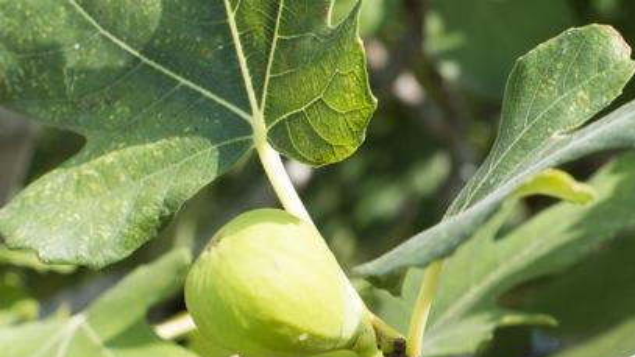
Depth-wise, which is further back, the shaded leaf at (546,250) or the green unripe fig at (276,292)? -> the shaded leaf
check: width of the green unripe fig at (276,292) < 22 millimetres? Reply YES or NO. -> NO
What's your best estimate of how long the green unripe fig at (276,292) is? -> 48 millimetres
